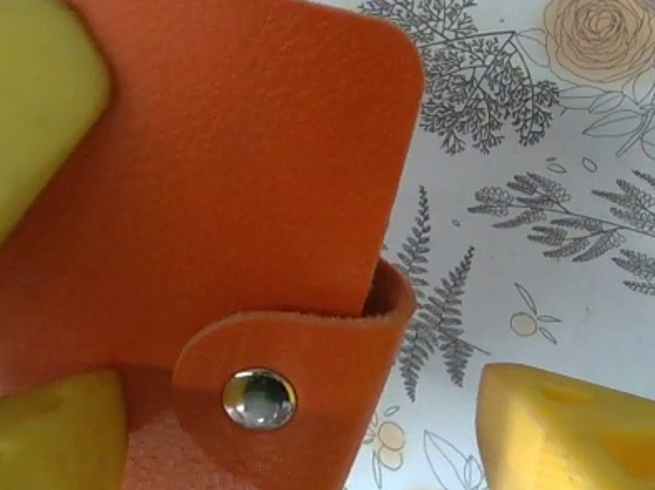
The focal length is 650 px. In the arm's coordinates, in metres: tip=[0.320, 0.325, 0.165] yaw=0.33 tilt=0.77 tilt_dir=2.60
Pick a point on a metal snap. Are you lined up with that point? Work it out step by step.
Metal snap: at (256, 401)
Going straight down, the gripper lands at: (304, 399)
Gap right in the picture ≈ 0.000 m
Gap up in the picture ≈ 0.002 m
Picture right, in the arm's axes = (cos(yaw), sin(yaw)) = (cos(0.33), sin(0.33)) = (0.946, 0.324)
Picture up, in the arm's axes = (-sin(yaw), cos(yaw)) = (-0.324, 0.946)
Move = gap right × picture right + gap up × picture up = 0.000 × (0.946, 0.324) + 0.002 × (-0.324, 0.946) = (-0.001, 0.002) m
New position = tip + move = (0.320, 0.325) + (-0.001, 0.002) = (0.319, 0.327) m
Distance to move = √((-0.001)² + 0.002²) = 0.002 m
Lined up (within 0.02 m)? 0.002 < 0.02, so yes
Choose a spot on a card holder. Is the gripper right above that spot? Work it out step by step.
Card holder: at (193, 170)
Going straight down, the gripper lands at: (304, 399)
Gap right in the picture ≈ -0.003 m
Gap up in the picture ≈ 0.032 m
Picture right, in the arm's axes = (cos(yaw), sin(yaw)) = (cos(0.33), sin(0.33)) = (0.946, 0.324)
Picture up, in the arm's axes = (-sin(yaw), cos(yaw)) = (-0.324, 0.946)
Move = gap right × picture right + gap up × picture up = -0.003 × (0.946, 0.324) + 0.032 × (-0.324, 0.946) = (-0.013, 0.029) m
New position = tip + move = (0.320, 0.325) + (-0.013, 0.029) = (0.307, 0.354) m
Distance to move = √((-0.013)² + 0.029²) = 0.032 m
Lined up (within 0.02 m)? 0.032 ≥ 0.02, so no
